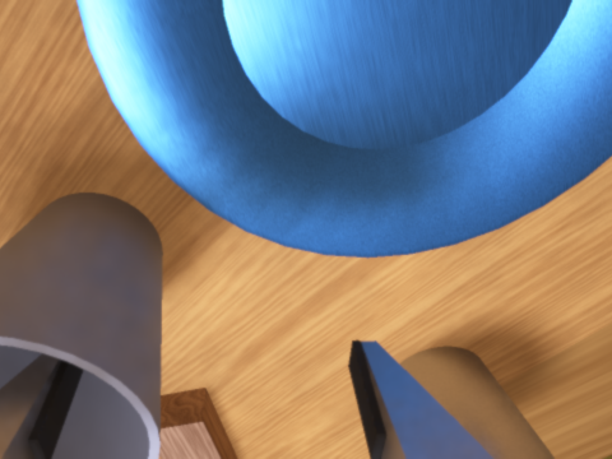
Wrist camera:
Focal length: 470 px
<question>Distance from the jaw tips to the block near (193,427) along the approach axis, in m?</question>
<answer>Roughly 0.060 m</answer>
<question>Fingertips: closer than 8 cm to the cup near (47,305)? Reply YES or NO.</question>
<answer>YES</answer>
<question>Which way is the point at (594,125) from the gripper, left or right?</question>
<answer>Right</answer>
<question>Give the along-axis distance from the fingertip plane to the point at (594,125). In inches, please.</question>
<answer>Roughly 2.7 in</answer>
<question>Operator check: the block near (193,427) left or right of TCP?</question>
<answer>Left</answer>
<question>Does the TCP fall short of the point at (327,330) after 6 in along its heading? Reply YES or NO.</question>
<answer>NO</answer>
